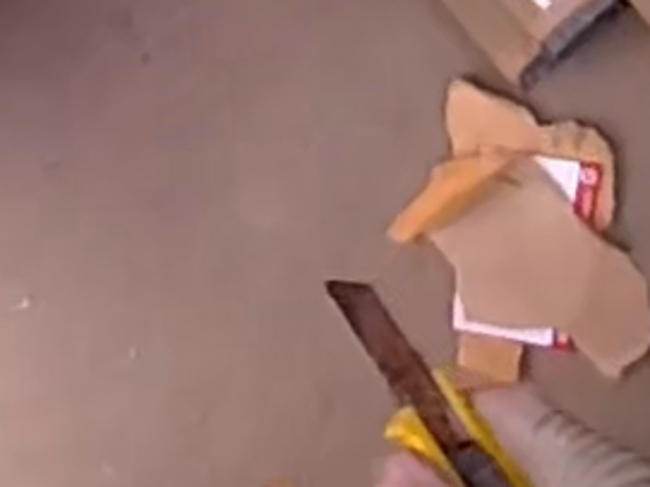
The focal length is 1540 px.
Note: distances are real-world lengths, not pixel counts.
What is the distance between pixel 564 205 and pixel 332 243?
4.66 inches

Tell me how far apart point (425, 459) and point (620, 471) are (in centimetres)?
6.1

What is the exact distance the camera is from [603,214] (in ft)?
2.513

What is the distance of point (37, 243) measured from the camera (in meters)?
0.808

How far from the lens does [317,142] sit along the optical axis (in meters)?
0.786

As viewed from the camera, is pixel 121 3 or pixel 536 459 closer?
pixel 536 459

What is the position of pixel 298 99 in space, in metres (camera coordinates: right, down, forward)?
(-0.014, -0.074, 0.787)

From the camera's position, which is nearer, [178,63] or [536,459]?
[536,459]

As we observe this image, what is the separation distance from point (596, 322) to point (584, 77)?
12.2cm

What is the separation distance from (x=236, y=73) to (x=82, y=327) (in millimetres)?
155

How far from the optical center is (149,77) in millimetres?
801

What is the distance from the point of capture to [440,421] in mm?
502

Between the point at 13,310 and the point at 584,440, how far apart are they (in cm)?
40.5

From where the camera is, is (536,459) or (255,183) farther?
(255,183)

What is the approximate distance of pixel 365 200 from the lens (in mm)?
781

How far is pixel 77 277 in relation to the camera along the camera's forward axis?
0.807 m

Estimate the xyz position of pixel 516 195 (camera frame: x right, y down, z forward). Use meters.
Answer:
(0.096, -0.024, 0.768)

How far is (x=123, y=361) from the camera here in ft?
2.627

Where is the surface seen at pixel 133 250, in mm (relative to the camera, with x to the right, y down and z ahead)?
(-101, 4, 805)

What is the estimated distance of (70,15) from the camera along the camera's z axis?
806 millimetres

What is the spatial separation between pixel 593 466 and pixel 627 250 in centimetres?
31.0
